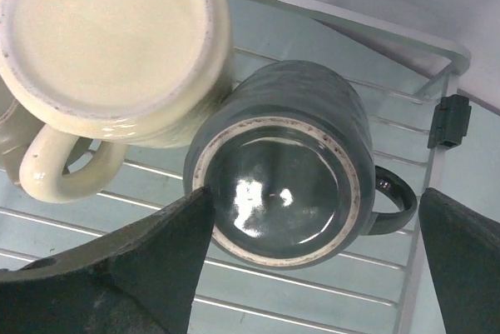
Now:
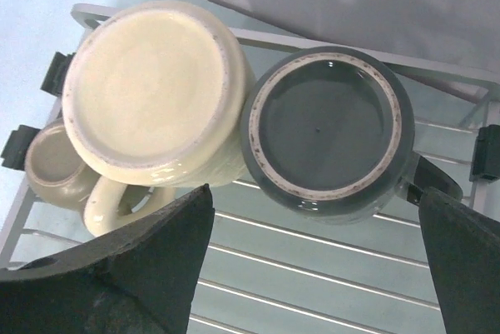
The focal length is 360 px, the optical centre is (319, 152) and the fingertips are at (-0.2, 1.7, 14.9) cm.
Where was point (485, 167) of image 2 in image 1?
[446, 133]
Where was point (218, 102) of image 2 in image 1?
[199, 52]
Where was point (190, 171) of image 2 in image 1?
[157, 129]
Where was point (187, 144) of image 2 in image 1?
[161, 96]
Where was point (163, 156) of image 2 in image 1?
[129, 107]
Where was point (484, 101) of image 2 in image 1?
[444, 72]
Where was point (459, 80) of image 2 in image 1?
[427, 49]
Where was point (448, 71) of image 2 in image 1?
[420, 39]
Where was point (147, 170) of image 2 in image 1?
[106, 122]
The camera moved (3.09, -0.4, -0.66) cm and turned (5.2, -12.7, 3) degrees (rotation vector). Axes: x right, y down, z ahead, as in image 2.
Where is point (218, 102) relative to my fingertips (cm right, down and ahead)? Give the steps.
Same point in image 1: (199, 52)
Lens distortion: small
Without the rotation = (199, 52) rotated by (-5.2, 12.7, -3) degrees = (280, 94)
Parallax in x = 280 - 218 = 62 px
Pixels from centre = 280 - 319 = -39 px
Depth = (focal length · move right - pixels from centre · move ahead) / parallax = (360 · 3.09 - (-39) · (-0.66)) / 62 = (1112.4 - 25.74) / 62 = 1086.66 / 62 = 17.5 cm
Right of the camera = (x - centre x) · depth / focal length = (218 - 319) · 17.5 / 360 = -4.9 cm
Down from the camera = (y - centre y) · depth / focal length = (102 - 152) · 17.5 / 360 = -2.4 cm
From the fingertips = (right, down, depth) - fingertips = (-4.9, -2.4, 17.5) - (-0.2, 1.7, 14.9) = (-4.7, -4.1, 2.6) cm
Between the fingers? no
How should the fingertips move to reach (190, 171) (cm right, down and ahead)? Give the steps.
Same point in image 1: (157, 129)
Lens distortion: small
Without the rotation = (157, 129) rotated by (-5.2, 12.7, -3) degrees = (246, 168)
Parallax in x = 246 - 190 = 56 px
Pixels from centre = 246 - 319 = -73 px
Depth = (focal length · move right - pixels from centre · move ahead) / parallax = (360 · 3.09 - (-73) · (-0.66)) / 56 = (1112.4 - 48.18) / 56 = 1064.22 / 56 = 19.0 cm
Right of the camera = (x - centre x) · depth / focal length = (190 - 319) · 19.0 / 360 = -6.8 cm
Down from the camera = (y - centre y) · depth / focal length = (171 - 152) · 19.0 / 360 = 1.0 cm
From the fingertips = (right, down, depth) - fingertips = (-6.8, 1.0, 19.0) - (-0.2, 1.7, 14.9) = (-6.6, -0.7, 4.1) cm
Between the fingers? no
